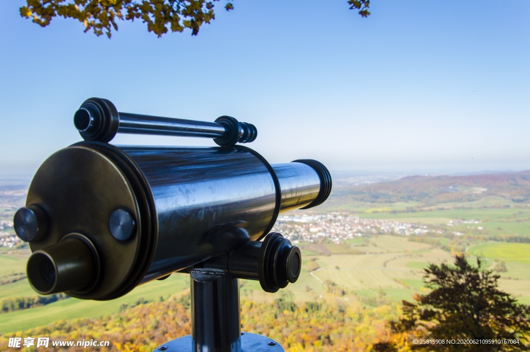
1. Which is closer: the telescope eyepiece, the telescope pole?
the telescope eyepiece
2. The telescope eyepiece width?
5.9 cm
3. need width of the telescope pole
7.1 cm
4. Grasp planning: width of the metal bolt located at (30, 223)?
4.1 cm
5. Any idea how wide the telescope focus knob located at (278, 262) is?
8.2 cm
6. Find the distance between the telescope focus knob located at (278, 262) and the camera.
84.3 cm
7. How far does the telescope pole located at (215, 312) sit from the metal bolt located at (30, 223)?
31.0 cm
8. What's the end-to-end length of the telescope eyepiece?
8.2 cm
